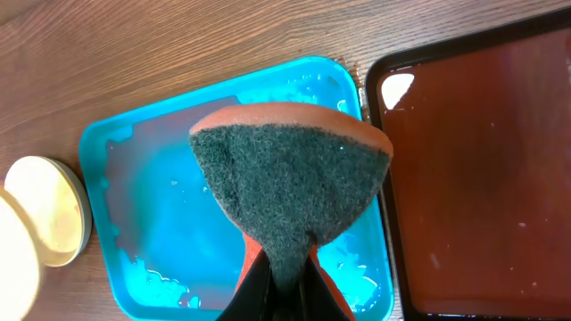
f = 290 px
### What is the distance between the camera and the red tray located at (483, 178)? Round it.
27 centimeters

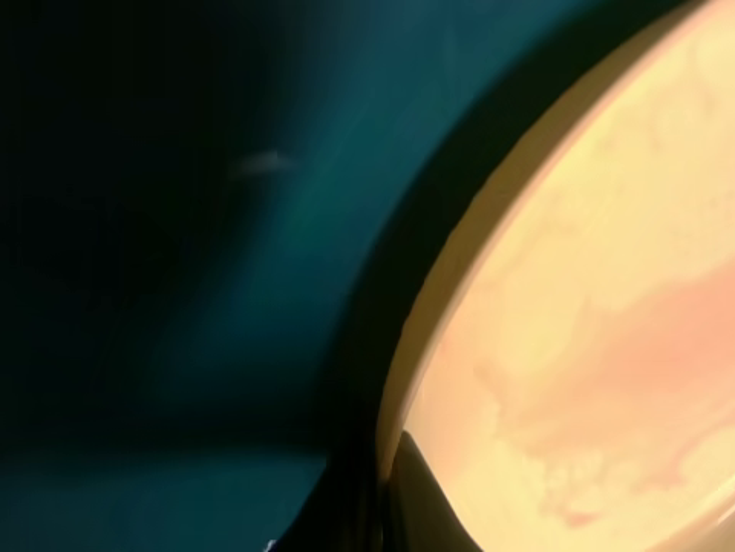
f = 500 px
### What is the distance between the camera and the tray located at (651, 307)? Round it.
11 centimeters

